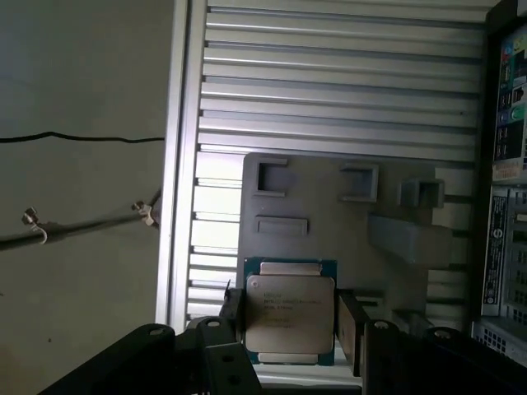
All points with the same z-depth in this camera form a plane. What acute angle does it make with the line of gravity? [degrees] 88
